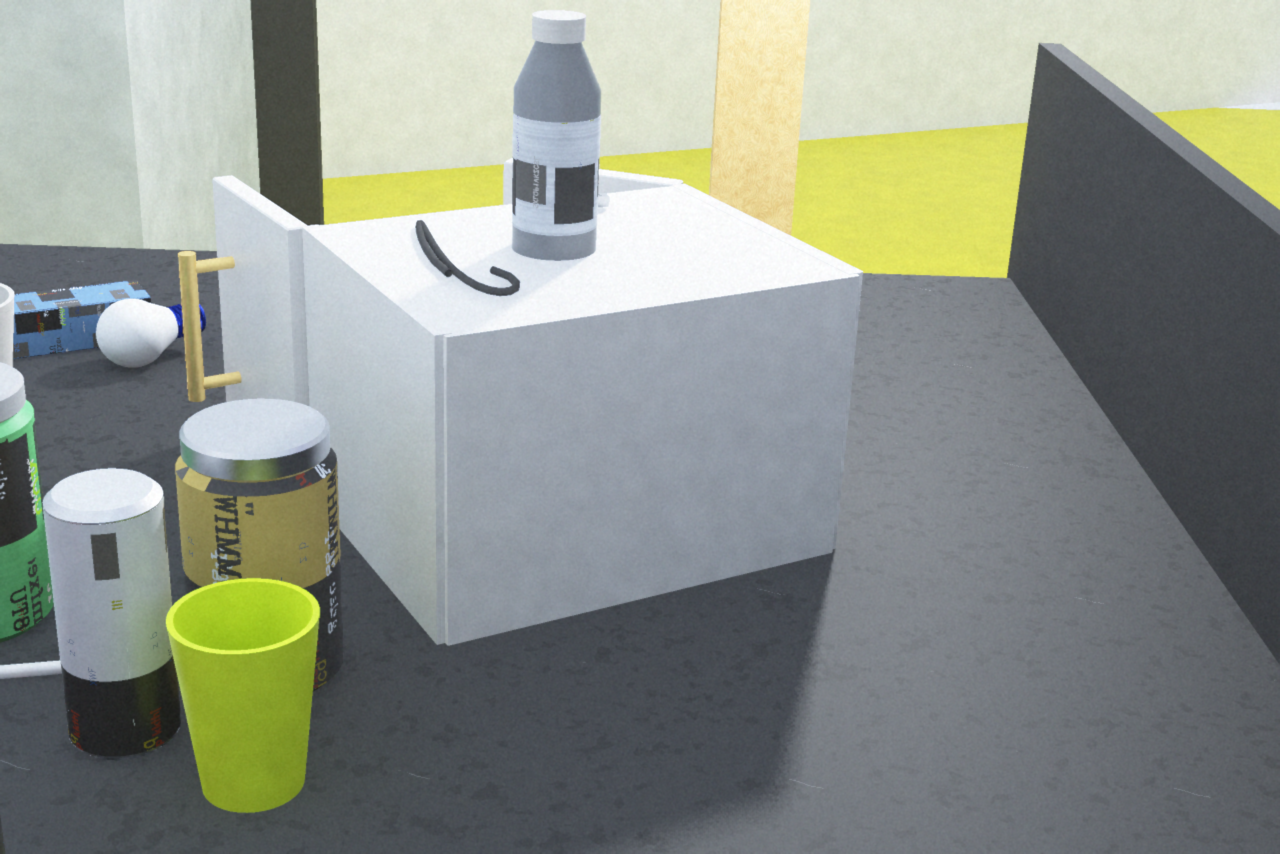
Query: Give me the range from the camera to the bottle at pixel x=556, y=143. No need to be exact.
Result: Approx. 0.93 m
Query: Please tell me whether the can at pixel x=113, y=612 or the bulb at pixel x=139, y=331 is farther from the camera.
Result: The bulb
Query: Tell me the distance from the camera to point x=1217, y=548. No need to be exact.
Result: Approx. 1.03 m
Query: Please report the distance between the lens and point x=535, y=466. No need to be exact.
Result: Approx. 0.90 m
Query: Camera distance of point x=1159, y=586? No need to be exact.
Result: Approx. 1.01 m
